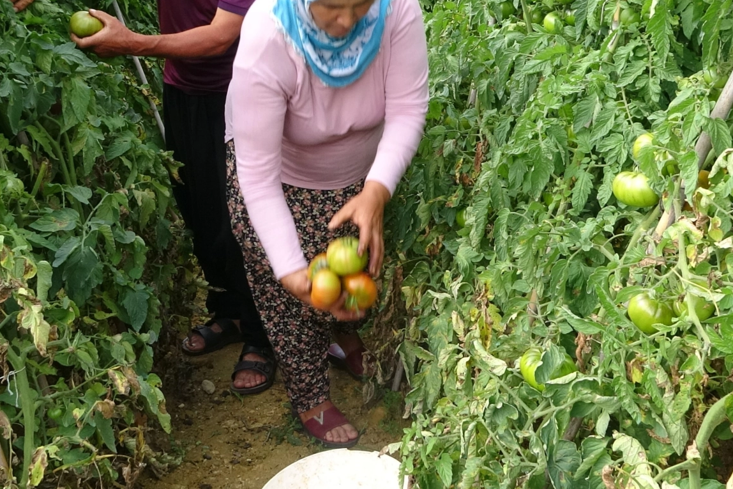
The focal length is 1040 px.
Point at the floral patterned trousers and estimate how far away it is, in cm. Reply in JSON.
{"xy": [282, 305], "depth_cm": 264.4}
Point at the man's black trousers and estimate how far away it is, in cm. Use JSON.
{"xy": [209, 204], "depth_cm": 308.6}
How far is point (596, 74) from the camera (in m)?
2.10
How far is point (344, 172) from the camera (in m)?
2.50
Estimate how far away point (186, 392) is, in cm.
309.8
